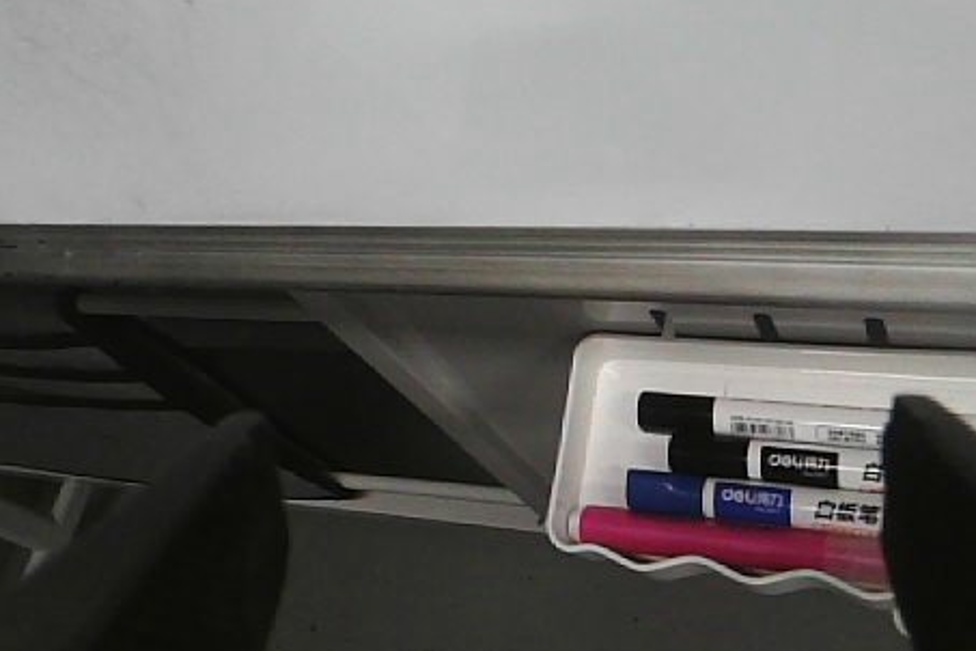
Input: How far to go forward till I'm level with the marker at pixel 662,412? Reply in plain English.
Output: 0.256 metres more.
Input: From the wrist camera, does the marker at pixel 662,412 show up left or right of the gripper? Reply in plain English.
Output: Right, judging by the image.
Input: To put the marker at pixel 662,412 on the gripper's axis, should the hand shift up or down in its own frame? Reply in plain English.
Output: Move the gripper down.
